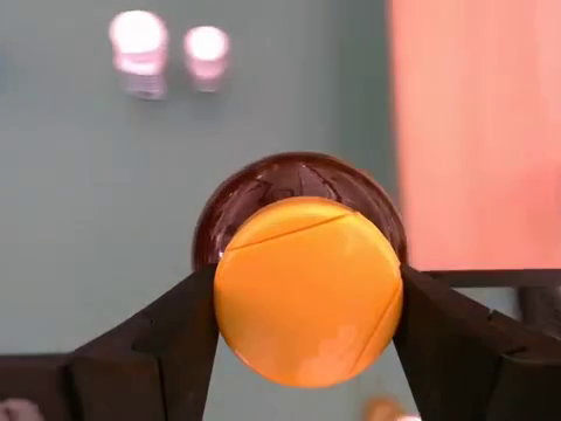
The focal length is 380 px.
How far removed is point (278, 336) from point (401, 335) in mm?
30

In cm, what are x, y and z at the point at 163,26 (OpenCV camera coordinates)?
(-12.8, -19.9, 40.3)

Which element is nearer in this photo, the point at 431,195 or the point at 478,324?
the point at 478,324

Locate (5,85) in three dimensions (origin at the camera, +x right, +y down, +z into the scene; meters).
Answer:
(-0.276, -0.125, 0.363)

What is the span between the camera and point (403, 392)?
0.408 m

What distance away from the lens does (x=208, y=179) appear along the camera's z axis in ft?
1.283

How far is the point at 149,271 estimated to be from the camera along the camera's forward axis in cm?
37.1

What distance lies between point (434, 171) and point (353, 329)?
0.230m

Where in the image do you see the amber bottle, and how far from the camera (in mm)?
(299,252), 86 mm

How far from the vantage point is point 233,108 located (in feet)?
1.332

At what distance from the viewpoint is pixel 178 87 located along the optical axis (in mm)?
398

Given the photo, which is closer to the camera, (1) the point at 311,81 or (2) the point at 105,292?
(2) the point at 105,292

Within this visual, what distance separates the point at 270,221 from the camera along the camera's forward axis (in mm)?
87

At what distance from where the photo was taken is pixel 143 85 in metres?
0.361

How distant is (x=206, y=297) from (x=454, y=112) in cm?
28.0

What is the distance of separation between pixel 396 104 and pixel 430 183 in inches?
2.55

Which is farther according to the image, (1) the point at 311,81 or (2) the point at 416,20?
(1) the point at 311,81

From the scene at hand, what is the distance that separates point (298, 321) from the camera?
0.088 metres
